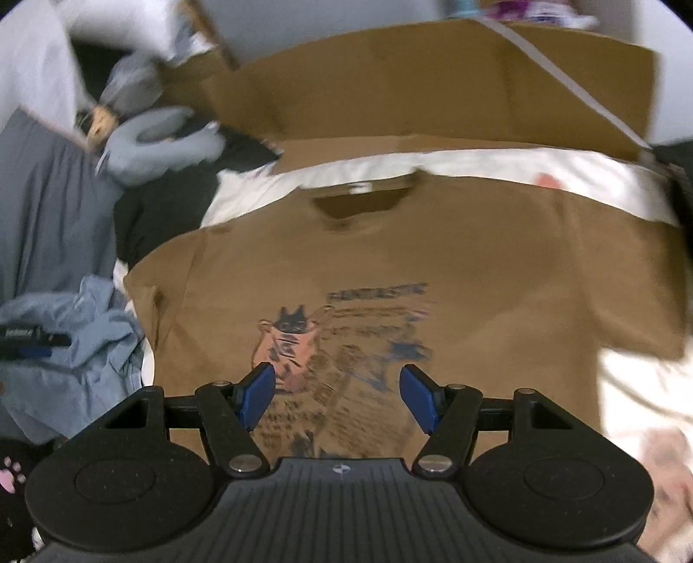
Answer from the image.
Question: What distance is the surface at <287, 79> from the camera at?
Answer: Somewhere near 52.9 centimeters.

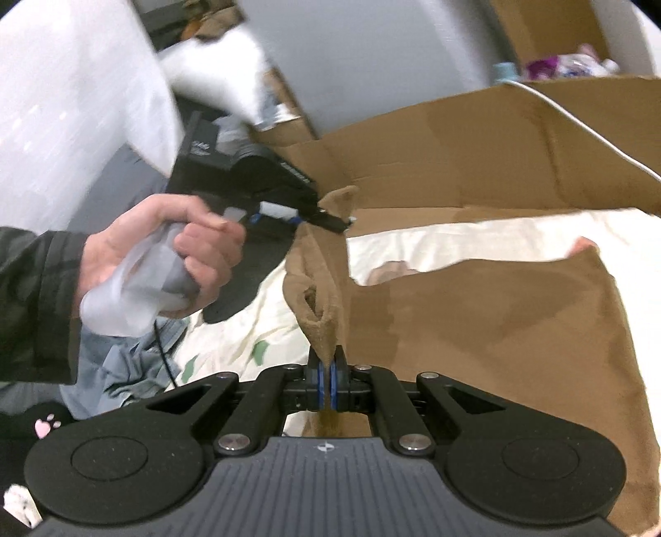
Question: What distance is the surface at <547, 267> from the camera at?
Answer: Somewhere near 30.9 centimeters.

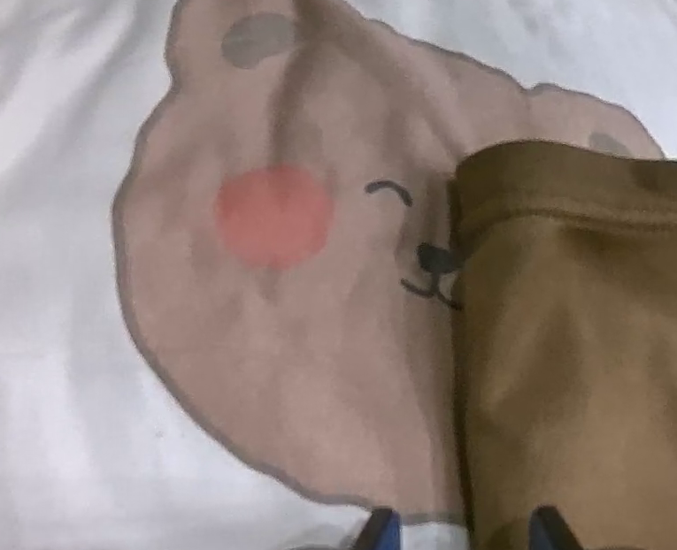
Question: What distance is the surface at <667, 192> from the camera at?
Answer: Somewhere near 18.5 centimeters.

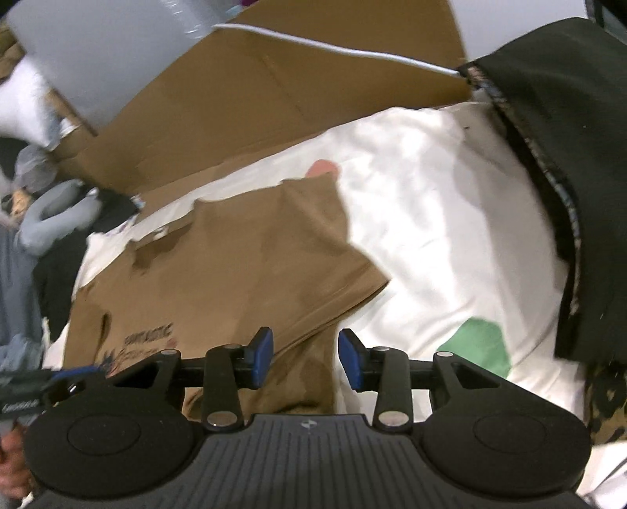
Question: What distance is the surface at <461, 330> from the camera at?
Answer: Somewhere near 16.5 centimeters.

